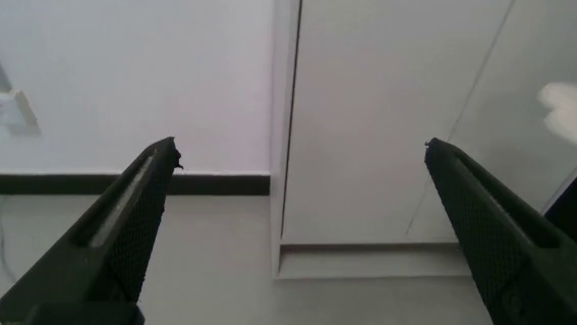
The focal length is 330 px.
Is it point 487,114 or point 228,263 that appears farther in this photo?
point 228,263

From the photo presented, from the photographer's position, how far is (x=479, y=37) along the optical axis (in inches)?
17.45

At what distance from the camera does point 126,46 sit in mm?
684

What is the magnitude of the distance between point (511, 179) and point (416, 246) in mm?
324

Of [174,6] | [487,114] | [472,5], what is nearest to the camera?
[472,5]

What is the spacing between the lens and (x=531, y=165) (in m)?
0.615

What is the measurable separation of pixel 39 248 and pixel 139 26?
59.8cm

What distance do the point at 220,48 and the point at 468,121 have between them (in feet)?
1.650

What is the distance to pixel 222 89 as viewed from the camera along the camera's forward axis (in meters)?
0.769

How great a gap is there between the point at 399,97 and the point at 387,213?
0.267 metres

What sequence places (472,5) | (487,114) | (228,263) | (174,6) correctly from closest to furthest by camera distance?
(472,5) → (487,114) → (174,6) → (228,263)

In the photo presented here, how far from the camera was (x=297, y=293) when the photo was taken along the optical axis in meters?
0.777

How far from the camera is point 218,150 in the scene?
0.881 m

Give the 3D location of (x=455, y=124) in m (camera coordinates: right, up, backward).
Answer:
(0.267, 0.060, -0.536)

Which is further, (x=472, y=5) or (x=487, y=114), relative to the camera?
(x=487, y=114)

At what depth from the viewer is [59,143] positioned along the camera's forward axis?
2.678 ft

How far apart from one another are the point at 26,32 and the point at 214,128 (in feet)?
1.424

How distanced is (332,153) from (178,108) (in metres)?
0.434

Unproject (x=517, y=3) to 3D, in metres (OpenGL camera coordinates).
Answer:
(0.290, 0.201, -0.421)

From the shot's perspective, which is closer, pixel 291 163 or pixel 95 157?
pixel 291 163

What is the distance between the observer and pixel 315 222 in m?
0.657

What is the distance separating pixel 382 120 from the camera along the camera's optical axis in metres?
0.512

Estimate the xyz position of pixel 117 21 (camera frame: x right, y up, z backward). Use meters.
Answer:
(-0.349, 0.286, -0.652)
